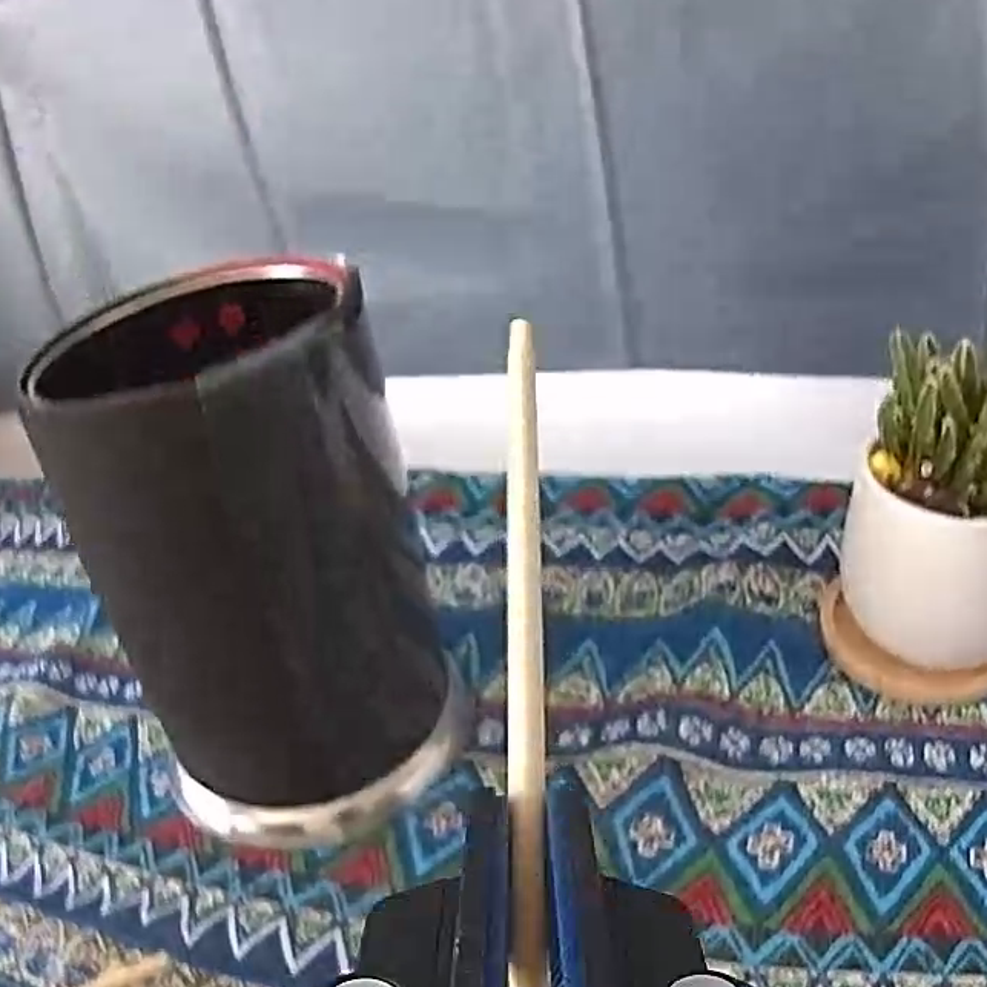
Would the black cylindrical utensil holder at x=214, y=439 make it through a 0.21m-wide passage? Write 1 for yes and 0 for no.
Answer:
1
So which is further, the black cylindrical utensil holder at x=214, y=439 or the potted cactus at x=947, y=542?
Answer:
the potted cactus
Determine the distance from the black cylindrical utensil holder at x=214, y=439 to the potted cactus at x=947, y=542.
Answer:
8.6in
